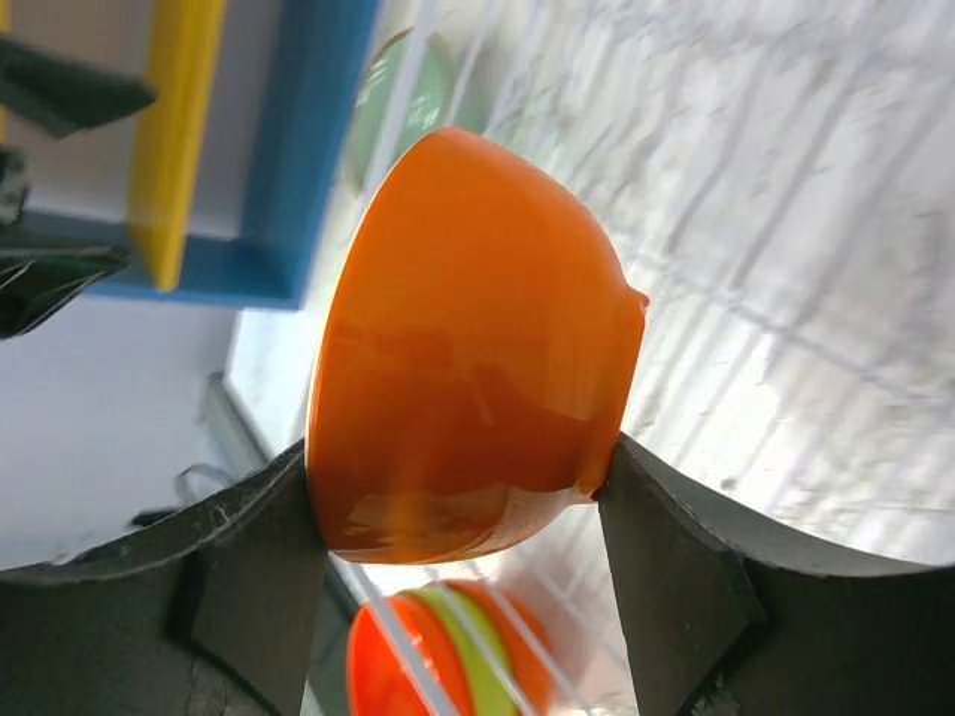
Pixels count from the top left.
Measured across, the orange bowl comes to seven centimetres.
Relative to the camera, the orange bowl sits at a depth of eleven centimetres.
